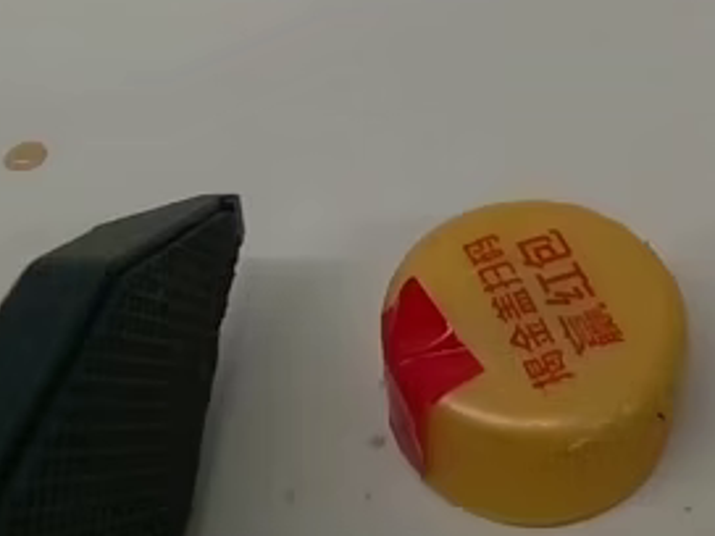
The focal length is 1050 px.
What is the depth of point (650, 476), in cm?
9.9
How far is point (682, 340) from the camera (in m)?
0.096
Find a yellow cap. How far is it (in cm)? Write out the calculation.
Pixel: (532, 319)
Opposite edges: (533, 203), (533, 524)
Span in pixels = 524 − 203 = 321 px
Real span ≈ 3.0 cm
Distance from the camera = focal length × real span ÷ span in pixels = 1050 × 3.0 ÷ 321 = 9.8 cm
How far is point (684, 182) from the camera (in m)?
0.123
